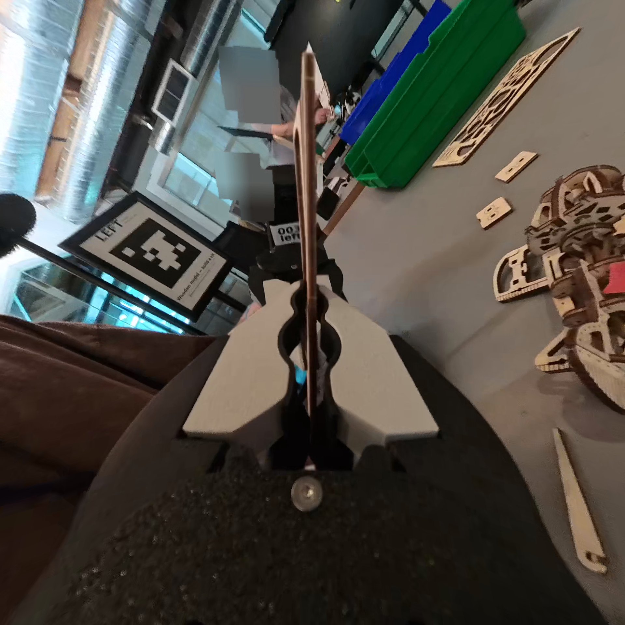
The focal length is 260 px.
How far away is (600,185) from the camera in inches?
4.89

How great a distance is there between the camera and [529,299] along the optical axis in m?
0.177

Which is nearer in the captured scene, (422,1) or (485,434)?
(485,434)

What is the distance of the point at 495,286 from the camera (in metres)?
0.199

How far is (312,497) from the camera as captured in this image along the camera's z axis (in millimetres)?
53

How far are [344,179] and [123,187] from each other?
496.8 cm

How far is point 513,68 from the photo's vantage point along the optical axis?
37.0 centimetres

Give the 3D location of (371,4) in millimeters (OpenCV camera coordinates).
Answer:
(621, -3219, 2739)

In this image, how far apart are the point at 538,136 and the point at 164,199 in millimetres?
5902

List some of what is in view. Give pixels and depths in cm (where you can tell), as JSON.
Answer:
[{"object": "partly built wooden model", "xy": [575, 270], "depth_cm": 11.9}, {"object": "green bin", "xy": [433, 101], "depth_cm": 42.5}, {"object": "flat cut-out sheet", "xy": [507, 98], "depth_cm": 34.3}, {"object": "blue bin", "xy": [386, 89]}]

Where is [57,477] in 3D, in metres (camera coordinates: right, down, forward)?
(-0.217, 0.140, 0.223)

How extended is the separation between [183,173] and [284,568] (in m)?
5.972

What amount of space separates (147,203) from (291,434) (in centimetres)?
74.7

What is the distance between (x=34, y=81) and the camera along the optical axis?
2026 millimetres

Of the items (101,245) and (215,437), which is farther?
(101,245)

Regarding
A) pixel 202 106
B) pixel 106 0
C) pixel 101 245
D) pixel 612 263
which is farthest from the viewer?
pixel 202 106

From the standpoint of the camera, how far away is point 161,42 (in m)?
3.443

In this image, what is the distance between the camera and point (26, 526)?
0.627 feet
